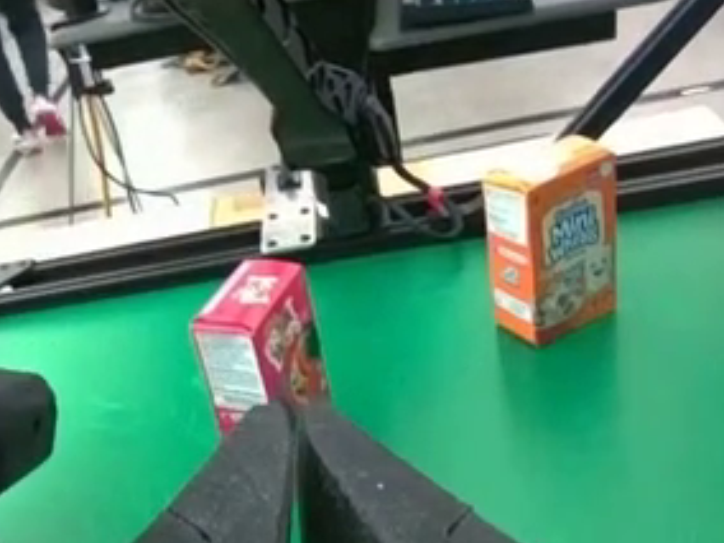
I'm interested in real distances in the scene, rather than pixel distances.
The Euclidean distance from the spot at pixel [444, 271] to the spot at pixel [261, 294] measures 25.6 cm.
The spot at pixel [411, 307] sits 66.3 cm from the camera.
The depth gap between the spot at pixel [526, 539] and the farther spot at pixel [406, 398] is 11.0 cm.
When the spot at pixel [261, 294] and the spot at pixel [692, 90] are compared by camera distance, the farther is the spot at pixel [692, 90].
